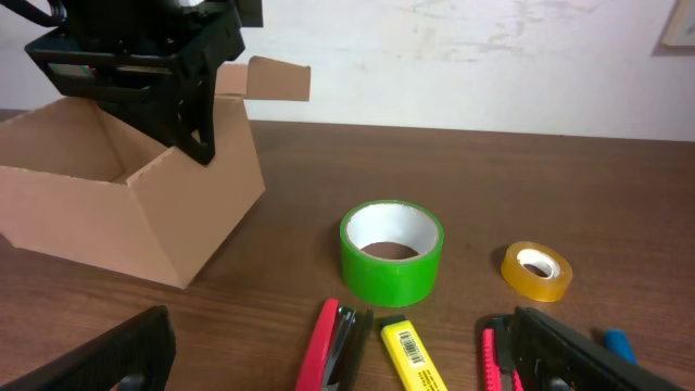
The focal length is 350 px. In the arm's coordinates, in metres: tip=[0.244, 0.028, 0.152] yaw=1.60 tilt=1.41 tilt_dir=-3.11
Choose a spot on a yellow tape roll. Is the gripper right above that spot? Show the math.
Yellow tape roll: at (529, 256)
Going straight down, the gripper lands: below the picture
Error right in the picture ≈ 0.167 m
Error up in the picture ≈ 0.180 m
Picture right, in the arm's axes = (cos(yaw), sin(yaw)) = (cos(1.60), sin(1.60)) = (-0.029, 1.000)
Picture up, in the arm's axes = (-sin(yaw), cos(yaw)) = (-1.000, -0.029)
Move = error right · picture right + error up · picture up = 0.167 · (-0.029, 1.000) + 0.180 · (-1.000, -0.029) = (-0.185, 0.162) m
Target = tip + move = (0.244, 0.028) + (-0.185, 0.162) = (0.059, 0.190) m
Length of the move = √((-0.185)² + 0.162²) = 0.246 m
Lined up (within 0.02 m)? 0.246 ≥ 0.02, so no
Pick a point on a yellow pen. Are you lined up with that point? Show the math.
Yellow pen: at (418, 374)
Going straight down, the gripper lands: below the picture
Error right in the picture ≈ 0.046 m
Error up in the picture ≈ 0.068 m
Picture right, in the arm's axes = (cos(yaw), sin(yaw)) = (cos(1.60), sin(1.60)) = (-0.029, 1.000)
Picture up, in the arm's axes = (-sin(yaw), cos(yaw)) = (-1.000, -0.029)
Move = error right · picture right + error up · picture up = 0.046 · (-0.029, 1.000) + 0.068 · (-1.000, -0.029) = (-0.069, 0.044) m
Target = tip + move = (0.244, 0.028) + (-0.069, 0.044) = (0.175, 0.072) m
Length of the move = √((-0.069)² + 0.044²) = 0.082 m
Lined up (within 0.02 m)? 0.082 ≥ 0.02, so no
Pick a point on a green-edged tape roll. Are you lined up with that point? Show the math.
Green-edged tape roll: at (392, 282)
Going straight down, the gripper lands: below the picture
Error right in the picture ≈ 0.035 m
Error up in the picture ≈ 0.134 m
Picture right, in the arm's axes = (cos(yaw), sin(yaw)) = (cos(1.60), sin(1.60)) = (-0.029, 1.000)
Picture up, in the arm's axes = (-sin(yaw), cos(yaw)) = (-1.000, -0.029)
Move = error right · picture right + error up · picture up = 0.035 · (-0.029, 1.000) + 0.134 · (-1.000, -0.029) = (-0.135, 0.031) m
Target = tip + move = (0.244, 0.028) + (-0.135, 0.031) = (0.109, 0.059) m
Length of the move = √((-0.135)² + 0.031²) = 0.139 m
Lined up (within 0.02 m)? 0.139 ≥ 0.02, so no
